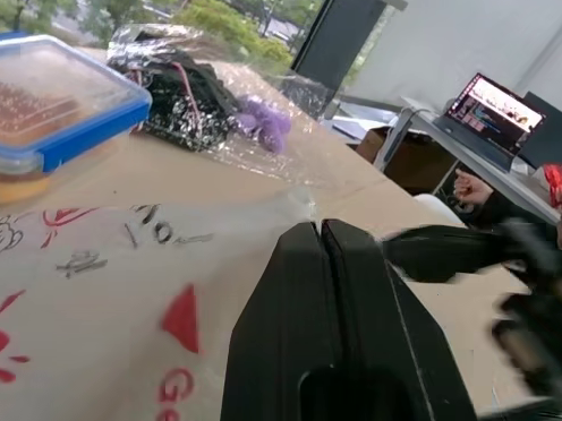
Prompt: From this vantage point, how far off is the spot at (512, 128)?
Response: 57.6 in.

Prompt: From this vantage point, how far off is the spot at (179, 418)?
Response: 3.6 in.

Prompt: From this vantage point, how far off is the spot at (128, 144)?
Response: 18.0 in.

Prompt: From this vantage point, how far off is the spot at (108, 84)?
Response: 15.6 in.

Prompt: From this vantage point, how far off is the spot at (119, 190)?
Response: 15.5 in.

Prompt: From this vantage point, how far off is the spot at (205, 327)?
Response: 4.0 in.

